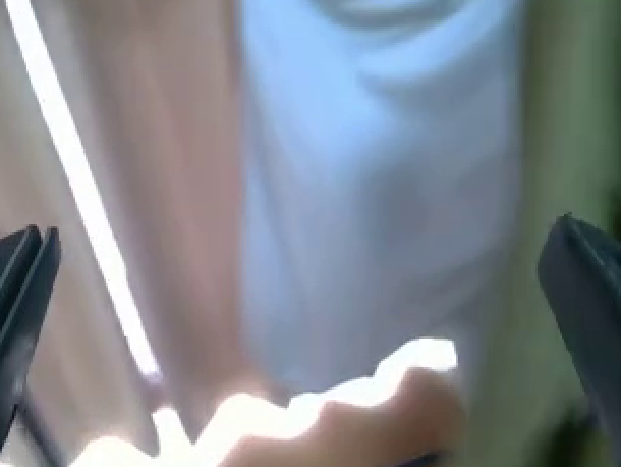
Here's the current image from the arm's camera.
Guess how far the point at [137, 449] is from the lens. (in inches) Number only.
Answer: 44.0
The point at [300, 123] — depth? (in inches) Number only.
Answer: 26.5
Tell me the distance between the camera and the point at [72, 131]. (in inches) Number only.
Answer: 29.1
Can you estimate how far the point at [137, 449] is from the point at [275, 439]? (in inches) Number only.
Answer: 9.8
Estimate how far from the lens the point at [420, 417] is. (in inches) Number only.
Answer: 47.5
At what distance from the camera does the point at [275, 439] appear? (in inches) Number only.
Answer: 46.4
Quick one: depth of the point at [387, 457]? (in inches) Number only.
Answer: 45.4
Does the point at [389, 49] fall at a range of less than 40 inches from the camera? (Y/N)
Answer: Y.
